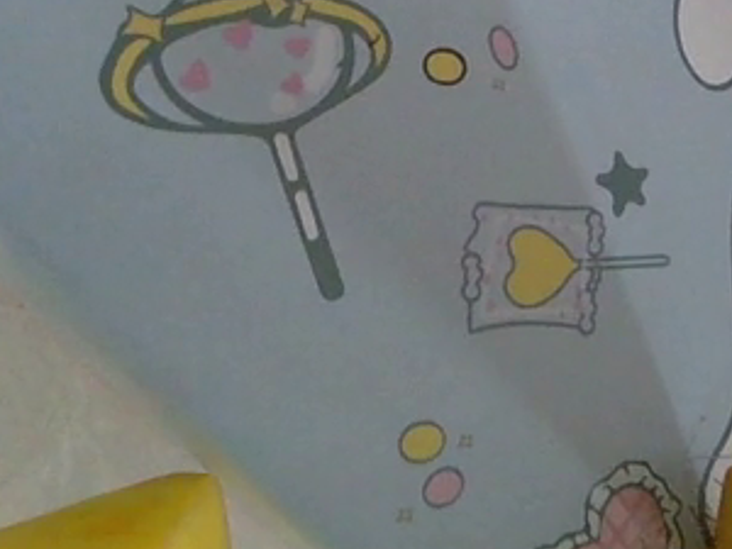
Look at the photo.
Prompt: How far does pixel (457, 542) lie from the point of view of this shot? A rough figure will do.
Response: 0.09m

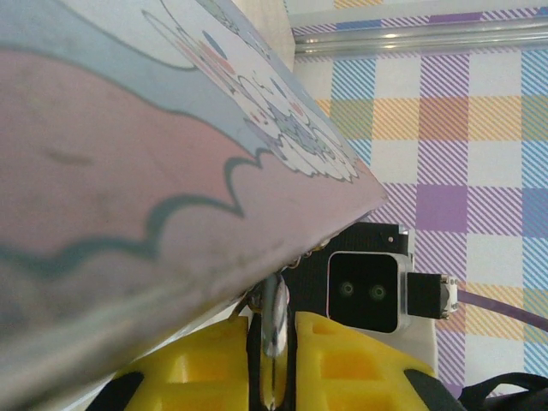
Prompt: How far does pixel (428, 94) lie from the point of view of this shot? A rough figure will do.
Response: 0.66m

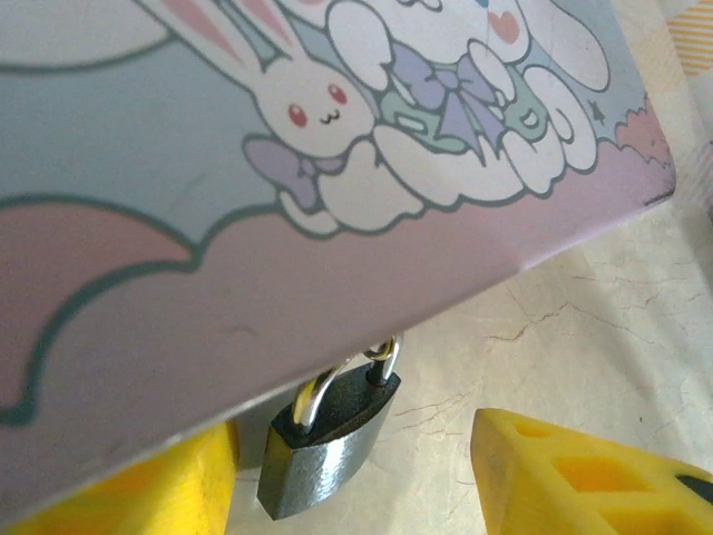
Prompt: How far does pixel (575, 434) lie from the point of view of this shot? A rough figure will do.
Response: 0.08m

